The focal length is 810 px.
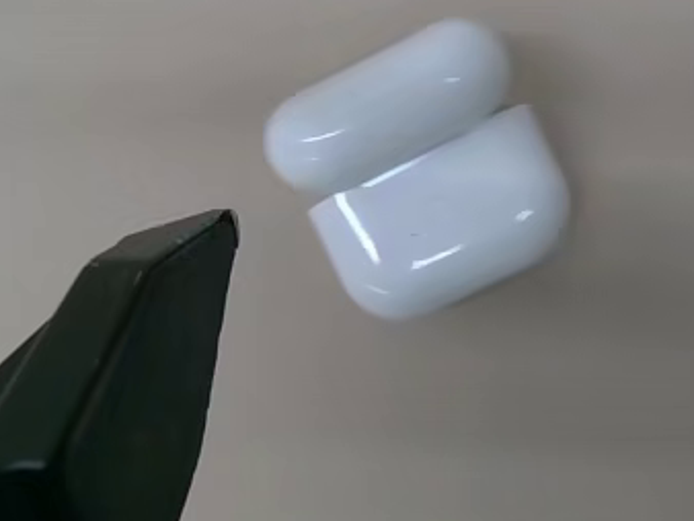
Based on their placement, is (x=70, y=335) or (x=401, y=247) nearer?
(x=70, y=335)

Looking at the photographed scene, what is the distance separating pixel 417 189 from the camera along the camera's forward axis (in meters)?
0.151

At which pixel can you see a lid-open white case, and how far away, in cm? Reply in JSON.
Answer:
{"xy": [417, 169], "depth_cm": 15.2}

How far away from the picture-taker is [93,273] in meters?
0.076

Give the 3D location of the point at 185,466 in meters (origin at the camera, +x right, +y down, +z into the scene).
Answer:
(-0.016, 0.021, 0.085)

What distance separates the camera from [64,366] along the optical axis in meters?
0.068

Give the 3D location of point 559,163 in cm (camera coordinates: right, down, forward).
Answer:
(4.1, -1.9, 15.3)

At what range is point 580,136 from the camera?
15.3 centimetres

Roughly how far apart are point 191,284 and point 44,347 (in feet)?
0.063

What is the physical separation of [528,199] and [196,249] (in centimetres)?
7.6

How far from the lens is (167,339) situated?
0.261 ft

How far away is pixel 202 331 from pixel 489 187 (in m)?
0.072

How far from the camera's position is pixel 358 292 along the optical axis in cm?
15.0

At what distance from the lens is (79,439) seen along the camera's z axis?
64 mm

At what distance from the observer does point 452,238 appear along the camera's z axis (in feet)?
0.476

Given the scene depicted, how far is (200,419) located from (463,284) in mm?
68
